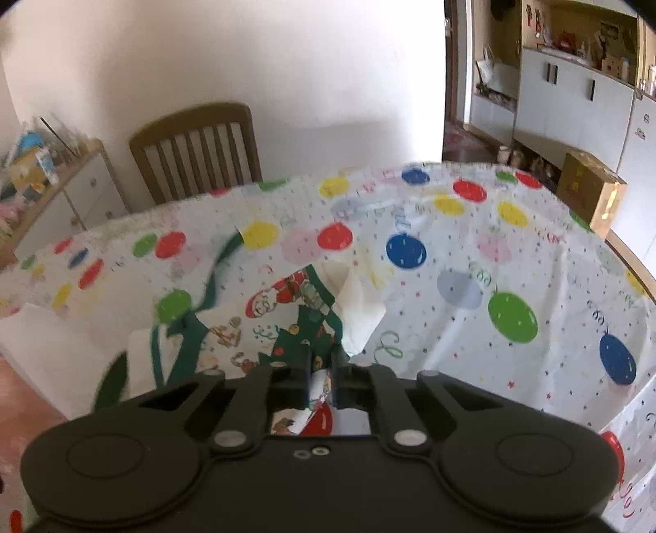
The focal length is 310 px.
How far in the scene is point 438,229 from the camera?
0.288 m

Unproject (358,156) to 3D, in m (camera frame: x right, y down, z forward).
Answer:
(0.131, -0.454, 1.067)

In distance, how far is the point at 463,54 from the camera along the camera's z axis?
1879 mm

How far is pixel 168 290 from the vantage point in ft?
0.886

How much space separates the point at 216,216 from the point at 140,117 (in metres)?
0.802

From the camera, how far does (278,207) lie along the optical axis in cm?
34.4

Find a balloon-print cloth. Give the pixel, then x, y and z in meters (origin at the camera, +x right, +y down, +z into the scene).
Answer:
(451, 263), at (0.114, -0.015, 0.255)

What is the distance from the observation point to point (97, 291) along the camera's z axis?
0.924 ft

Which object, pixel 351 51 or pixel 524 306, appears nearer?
pixel 524 306

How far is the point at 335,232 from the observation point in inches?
11.84

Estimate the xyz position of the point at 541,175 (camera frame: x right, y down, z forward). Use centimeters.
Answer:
(153.0, -72.8, 164.6)

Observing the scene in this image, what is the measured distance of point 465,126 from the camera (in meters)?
2.310

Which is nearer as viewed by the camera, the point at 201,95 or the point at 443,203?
the point at 443,203

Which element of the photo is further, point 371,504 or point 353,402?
point 353,402

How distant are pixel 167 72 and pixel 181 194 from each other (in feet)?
1.454

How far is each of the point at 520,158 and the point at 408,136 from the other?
4.386 ft

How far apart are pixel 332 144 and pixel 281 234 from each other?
0.837 meters

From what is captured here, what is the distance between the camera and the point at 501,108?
5.948ft
